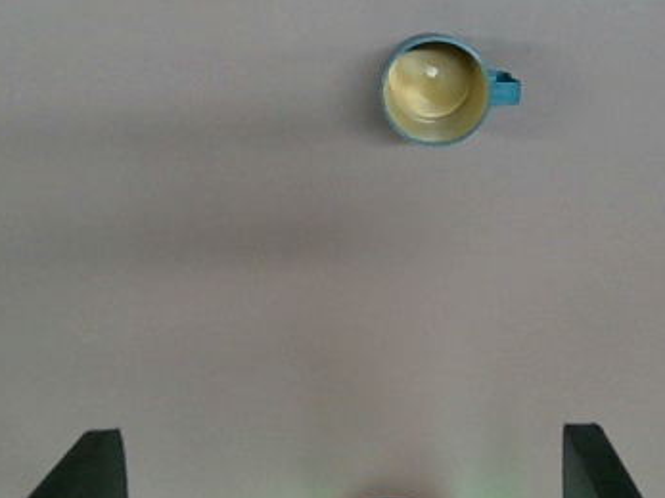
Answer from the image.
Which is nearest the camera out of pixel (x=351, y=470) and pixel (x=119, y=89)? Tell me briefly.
Pixel (x=119, y=89) is in front.
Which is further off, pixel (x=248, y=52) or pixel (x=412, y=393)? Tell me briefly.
The farther one is pixel (x=412, y=393).
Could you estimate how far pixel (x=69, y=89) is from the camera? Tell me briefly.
Pixel (x=69, y=89) sits about 0.656 metres away.
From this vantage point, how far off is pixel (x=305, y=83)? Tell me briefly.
Somewhere near 0.634 metres.
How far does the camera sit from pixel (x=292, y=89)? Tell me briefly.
Pixel (x=292, y=89) sits about 0.636 metres away.
